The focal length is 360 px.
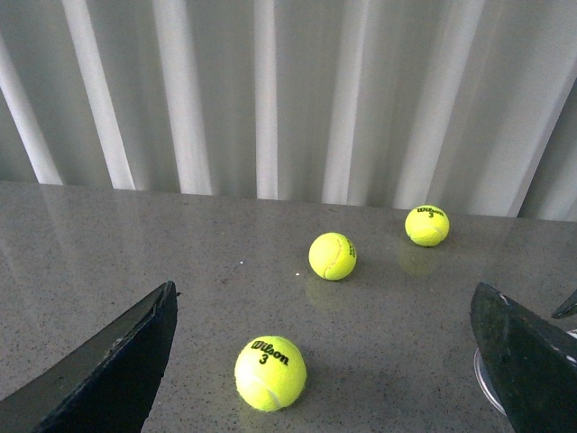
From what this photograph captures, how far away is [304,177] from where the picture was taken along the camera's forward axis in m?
0.705

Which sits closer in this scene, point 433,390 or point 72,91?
point 433,390

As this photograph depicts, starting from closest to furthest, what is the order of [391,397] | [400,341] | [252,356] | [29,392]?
[29,392], [252,356], [391,397], [400,341]

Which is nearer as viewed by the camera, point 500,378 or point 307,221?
point 500,378

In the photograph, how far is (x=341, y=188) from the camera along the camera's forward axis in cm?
69.4

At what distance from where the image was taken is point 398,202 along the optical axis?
2.348ft

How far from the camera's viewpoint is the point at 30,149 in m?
0.692

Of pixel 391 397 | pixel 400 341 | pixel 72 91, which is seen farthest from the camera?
pixel 72 91

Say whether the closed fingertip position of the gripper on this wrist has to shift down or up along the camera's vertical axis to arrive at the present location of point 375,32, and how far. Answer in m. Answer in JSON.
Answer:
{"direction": "up", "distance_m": 0.307}

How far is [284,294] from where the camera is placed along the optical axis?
48.8 cm

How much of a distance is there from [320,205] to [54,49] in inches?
21.19

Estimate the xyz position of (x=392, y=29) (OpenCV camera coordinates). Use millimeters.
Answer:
(159, -293, 545)

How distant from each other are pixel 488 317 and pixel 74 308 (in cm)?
48.6

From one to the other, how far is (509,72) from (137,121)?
0.645 m

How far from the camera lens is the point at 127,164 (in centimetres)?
68.7

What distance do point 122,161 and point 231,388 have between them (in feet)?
1.655

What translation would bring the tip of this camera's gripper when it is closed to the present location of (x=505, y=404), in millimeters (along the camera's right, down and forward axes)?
(44, 23, -15)

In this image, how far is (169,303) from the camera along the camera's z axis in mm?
95

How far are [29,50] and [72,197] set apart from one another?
0.842 ft

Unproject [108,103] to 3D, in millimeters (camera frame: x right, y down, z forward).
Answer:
(-310, -204, 616)

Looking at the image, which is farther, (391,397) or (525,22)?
(525,22)

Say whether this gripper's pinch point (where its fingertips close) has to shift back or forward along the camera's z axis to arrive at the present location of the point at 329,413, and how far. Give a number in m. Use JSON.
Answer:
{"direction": "forward", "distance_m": 0.246}

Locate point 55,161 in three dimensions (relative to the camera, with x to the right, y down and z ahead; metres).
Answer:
(-0.465, -0.121, 0.712)

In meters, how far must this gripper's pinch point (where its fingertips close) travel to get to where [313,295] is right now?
0.396

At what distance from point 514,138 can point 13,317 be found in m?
0.799

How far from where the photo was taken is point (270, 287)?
0.499 m

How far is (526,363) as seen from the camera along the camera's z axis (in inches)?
3.11
